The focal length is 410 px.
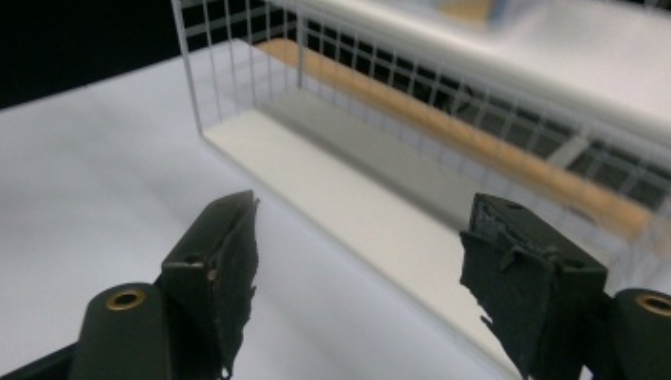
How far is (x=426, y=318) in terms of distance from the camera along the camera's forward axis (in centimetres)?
32.0

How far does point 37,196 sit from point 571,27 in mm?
461

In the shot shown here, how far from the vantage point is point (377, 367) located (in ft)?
0.95

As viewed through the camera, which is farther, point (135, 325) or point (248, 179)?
point (248, 179)

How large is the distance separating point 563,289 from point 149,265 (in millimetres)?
338

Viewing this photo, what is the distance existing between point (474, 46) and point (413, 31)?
0.107ft

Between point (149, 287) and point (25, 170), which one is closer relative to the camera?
point (149, 287)

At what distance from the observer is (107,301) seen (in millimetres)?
64

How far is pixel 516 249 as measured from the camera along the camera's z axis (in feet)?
0.26

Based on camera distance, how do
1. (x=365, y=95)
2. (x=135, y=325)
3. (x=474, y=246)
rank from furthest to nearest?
(x=365, y=95), (x=474, y=246), (x=135, y=325)

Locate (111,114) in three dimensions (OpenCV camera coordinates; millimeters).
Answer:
(-278, -93, 504)

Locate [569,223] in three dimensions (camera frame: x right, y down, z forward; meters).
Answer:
(0.225, 0.032, 0.403)

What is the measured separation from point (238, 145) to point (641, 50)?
350mm

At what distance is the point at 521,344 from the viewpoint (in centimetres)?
7.8

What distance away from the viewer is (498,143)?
514 mm

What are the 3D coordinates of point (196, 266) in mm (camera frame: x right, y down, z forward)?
(-23, 13, 67)

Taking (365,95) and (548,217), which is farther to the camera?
(365,95)

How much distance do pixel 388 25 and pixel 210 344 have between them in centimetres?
20.1

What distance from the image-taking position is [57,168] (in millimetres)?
424

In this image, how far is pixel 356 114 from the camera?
20.08 inches

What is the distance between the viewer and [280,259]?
35.4 centimetres

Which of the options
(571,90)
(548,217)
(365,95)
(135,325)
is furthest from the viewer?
(365,95)

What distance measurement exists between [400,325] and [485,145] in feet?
0.92
